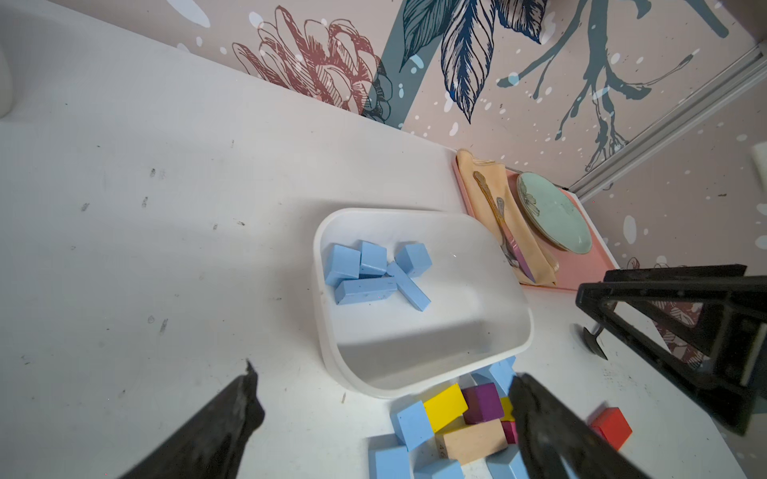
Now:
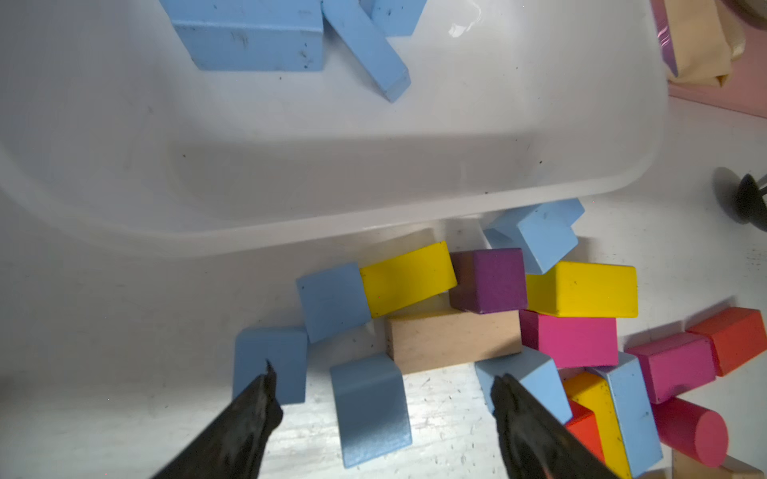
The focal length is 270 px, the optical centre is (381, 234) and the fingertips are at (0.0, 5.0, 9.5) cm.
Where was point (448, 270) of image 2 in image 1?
[462, 399]
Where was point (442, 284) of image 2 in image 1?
[461, 409]
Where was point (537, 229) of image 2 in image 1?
[497, 371]
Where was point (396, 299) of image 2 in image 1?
[442, 420]
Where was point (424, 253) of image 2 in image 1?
[449, 391]
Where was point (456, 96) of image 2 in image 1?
[445, 303]
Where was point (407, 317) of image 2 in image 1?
[449, 430]
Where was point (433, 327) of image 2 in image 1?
[463, 435]
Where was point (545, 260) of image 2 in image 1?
[505, 388]
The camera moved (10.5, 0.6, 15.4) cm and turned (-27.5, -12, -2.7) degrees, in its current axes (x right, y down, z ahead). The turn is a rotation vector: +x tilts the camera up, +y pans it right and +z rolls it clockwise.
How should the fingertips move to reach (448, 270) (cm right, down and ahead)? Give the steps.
In image 1: (462, 399)
Lens distortion: small, but non-square pixels can throw off triangulation
Estimated depth ≈ 14.5 cm
Right of the camera = (x - centre x) × depth / focal length = (448 - 381) × 14.5 / 270 = 3.6 cm
Down from the camera = (y - centre y) × depth / focal length = (270 - 234) × 14.5 / 270 = 1.9 cm
Offset = (right, down, depth) - fingertips = (3.6, 1.9, 14.5) - (0.0, 5.0, 9.5) = (3.6, -3.1, 5.0) cm
If I closed now, would that point be between the fingertips? no
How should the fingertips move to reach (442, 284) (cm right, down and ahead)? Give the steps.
In image 1: (461, 409)
Lens distortion: small, but non-square pixels can throw off triangulation
Estimated depth ≈ 14.4 cm
Right of the camera ≈ 3.2 cm
Down from the camera ≈ 2.5 cm
Offset = (right, down, depth) - fingertips = (3.2, 2.5, 14.4) - (0.0, 5.0, 9.5) = (3.2, -2.5, 4.9) cm
If I closed now, would that point be between the fingertips? no
